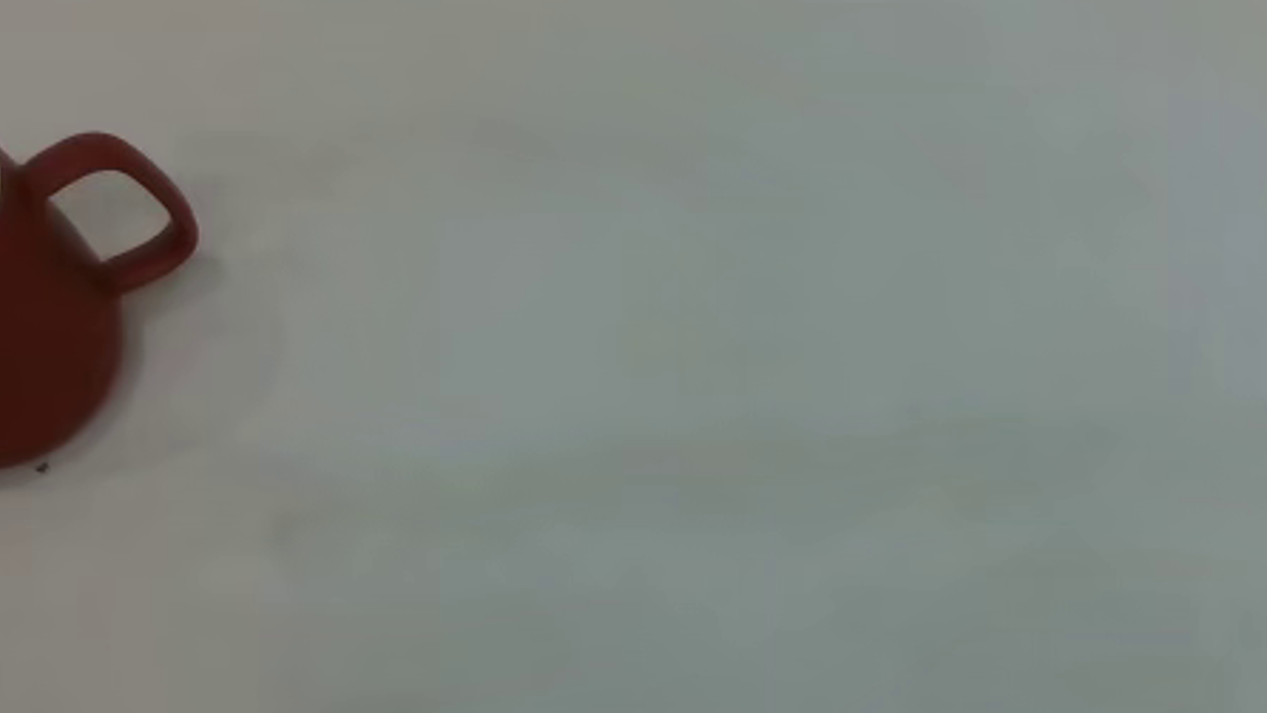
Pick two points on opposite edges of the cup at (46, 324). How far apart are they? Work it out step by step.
Physical size ≈ 9.8 cm
Opposite edges: (46, 149), (46, 453)
Size in pixels = 453 − 149 = 304 px
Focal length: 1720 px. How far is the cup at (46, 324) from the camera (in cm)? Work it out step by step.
Depth = focal length × physical size / size in pixels = 1720 × 9.8 / 304 = 55.4 cm
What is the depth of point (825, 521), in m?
0.554
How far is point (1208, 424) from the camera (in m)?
0.567
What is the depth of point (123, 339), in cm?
59.5
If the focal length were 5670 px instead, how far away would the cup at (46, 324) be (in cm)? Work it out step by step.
Depth = focal length × physical size / size in pixels = 5670 × 9.8 / 304 = 182.8 cm
